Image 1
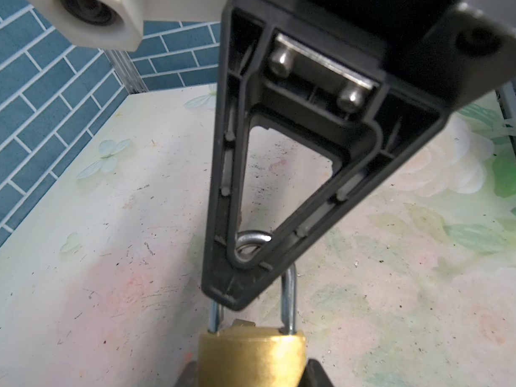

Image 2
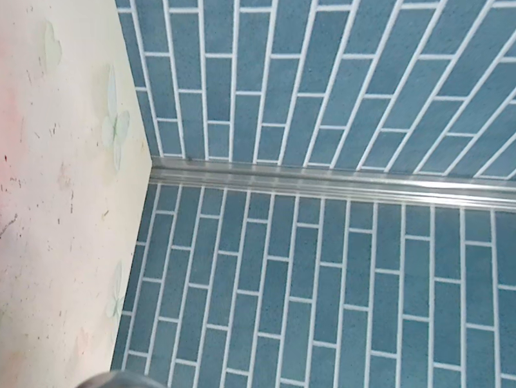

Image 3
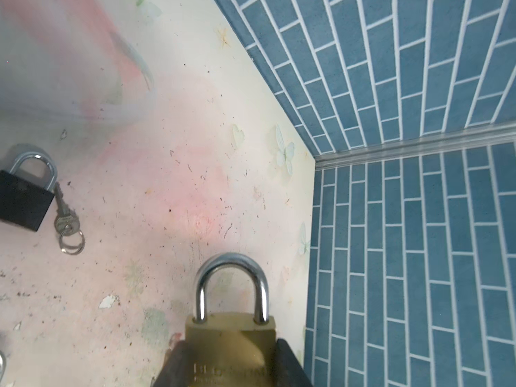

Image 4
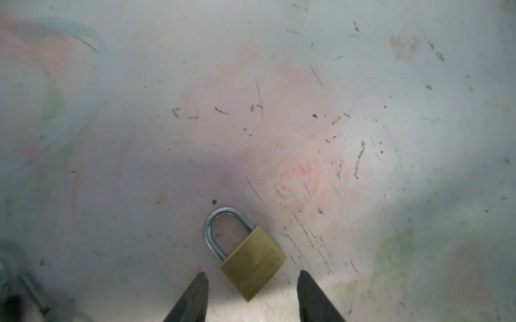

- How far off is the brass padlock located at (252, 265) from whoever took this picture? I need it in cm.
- 11.0 cm
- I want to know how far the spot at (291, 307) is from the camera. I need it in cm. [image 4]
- 11.9 cm
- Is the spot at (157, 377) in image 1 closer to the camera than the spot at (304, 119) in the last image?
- no
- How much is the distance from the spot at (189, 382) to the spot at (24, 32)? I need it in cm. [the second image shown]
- 52.9 cm
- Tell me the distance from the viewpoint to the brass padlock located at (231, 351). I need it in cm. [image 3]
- 8.0 cm
